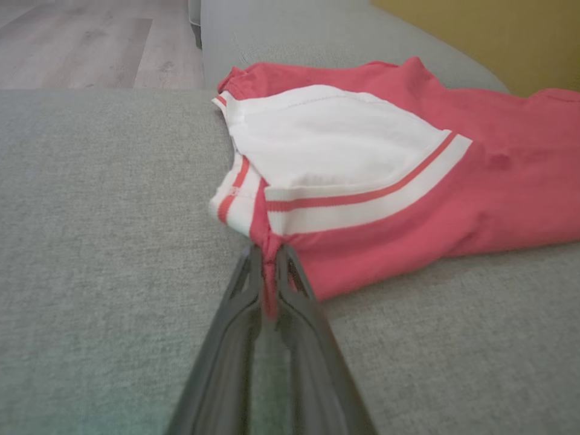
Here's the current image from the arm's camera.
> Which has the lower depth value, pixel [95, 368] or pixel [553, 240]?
pixel [95, 368]
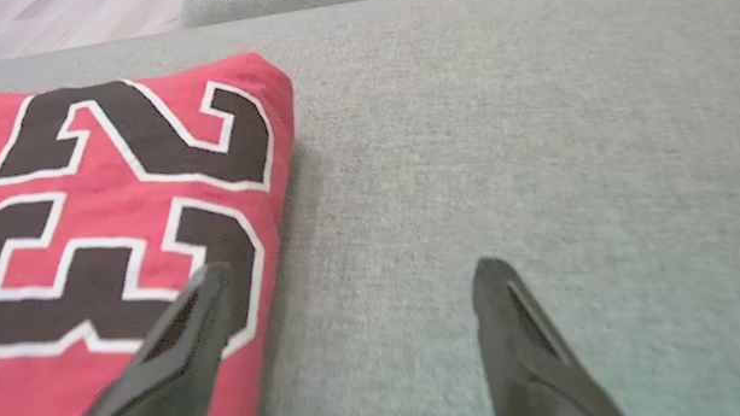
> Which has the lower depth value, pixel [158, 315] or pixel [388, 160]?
pixel [158, 315]
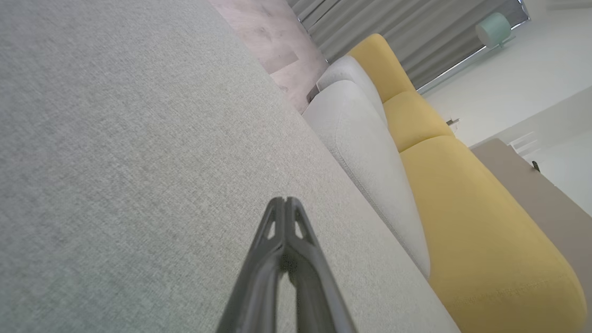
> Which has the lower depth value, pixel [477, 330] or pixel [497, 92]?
pixel [477, 330]
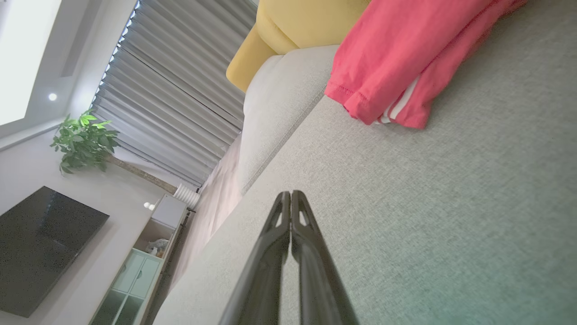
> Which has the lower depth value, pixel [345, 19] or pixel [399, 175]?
pixel [399, 175]
